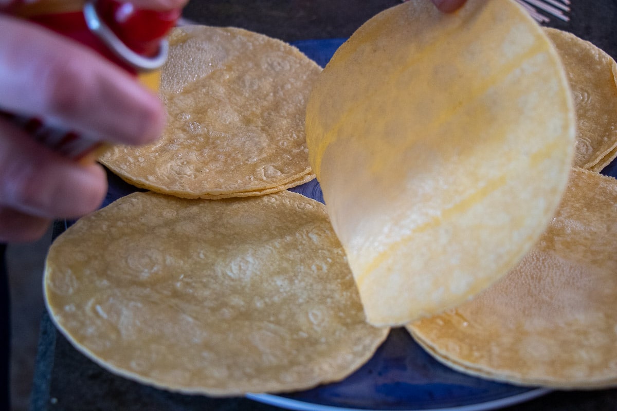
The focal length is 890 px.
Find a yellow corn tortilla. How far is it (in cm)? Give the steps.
Pixel: (210, 294)
Endpoints: (47, 272), (387, 331)
Size in the image = √((387 − 47)² + (331 − 272)²) = 345 px
True size ≈ 14.7 cm
Distance from the camera = focal length × true size ÷ size in the image = 890 × 14.7 ÷ 345 = 37.9 cm
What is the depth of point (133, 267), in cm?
38.7
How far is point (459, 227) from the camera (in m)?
0.343
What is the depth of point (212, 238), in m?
0.407
